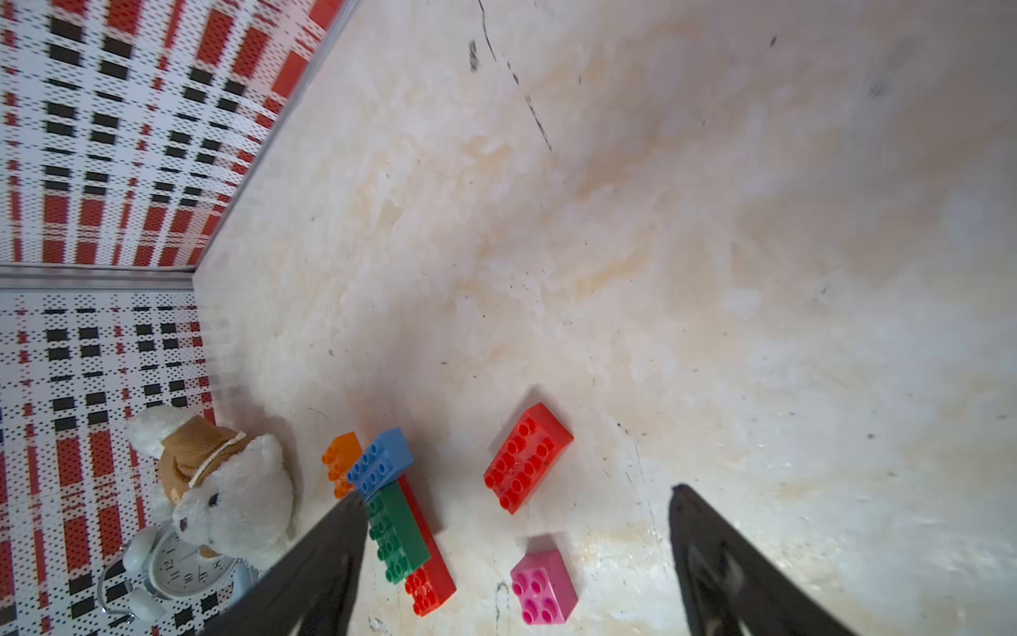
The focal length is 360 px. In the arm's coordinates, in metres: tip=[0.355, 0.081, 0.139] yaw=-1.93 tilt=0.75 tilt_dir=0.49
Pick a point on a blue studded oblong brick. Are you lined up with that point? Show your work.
Blue studded oblong brick: pixel (381, 461)
Spot straight below the gripper: (647, 410)
Error right in the image ≈ -0.196 m
Error up in the image ≈ -0.060 m
Image right, in the arm's axes = (cos(yaw), sin(yaw)) = (cos(-1.93), sin(-1.93)) = (-0.352, -0.936)
Image up, in the arm's axes = (-sin(yaw), cos(yaw)) = (0.936, -0.352)
Move = error right · image right + error up · image up = -0.196 · (-0.352, -0.936) + (-0.060) · (0.936, -0.352) = (0.013, 0.205) m
Target = tip + move = (0.355, 0.081) + (0.013, 0.205) = (0.368, 0.286) m
Distance to move = √(0.013² + 0.205²) = 0.205 m
Lined up (within 0.02 m)? 0.205 ≥ 0.02, so no
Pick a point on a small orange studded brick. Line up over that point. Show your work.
Small orange studded brick: pixel (341, 463)
Spot straight below the gripper: (647, 410)
Error right in the image ≈ -0.264 m
Error up in the image ≈ -0.079 m
Image right, in the arm's axes = (cos(yaw), sin(yaw)) = (cos(-1.93), sin(-1.93)) = (-0.352, -0.936)
Image up, in the arm's axes = (-sin(yaw), cos(yaw)) = (0.936, -0.352)
Move = error right · image right + error up · image up = -0.264 · (-0.352, -0.936) + (-0.079) · (0.936, -0.352) = (0.019, 0.275) m
Target = tip + move = (0.355, 0.081) + (0.019, 0.275) = (0.374, 0.356) m
Distance to move = √(0.019² + 0.275²) = 0.276 m
Lined up to begin with (within 0.02 m)? 0.276 ≥ 0.02, so no
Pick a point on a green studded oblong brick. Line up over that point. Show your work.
Green studded oblong brick: pixel (395, 532)
Spot straight below the gripper: (647, 410)
Error right in the image ≈ -0.185 m
Error up in the image ≈ -0.112 m
Image right, in the arm's axes = (cos(yaw), sin(yaw)) = (cos(-1.93), sin(-1.93)) = (-0.352, -0.936)
Image up, in the arm's axes = (-sin(yaw), cos(yaw)) = (0.936, -0.352)
Move = error right · image right + error up · image up = -0.185 · (-0.352, -0.936) + (-0.112) · (0.936, -0.352) = (-0.040, 0.213) m
Target = tip + move = (0.355, 0.081) + (-0.040, 0.213) = (0.315, 0.294) m
Distance to move = √((-0.040)² + 0.213²) = 0.217 m
Lined up to begin with (within 0.02 m)? 0.217 ≥ 0.02, so no
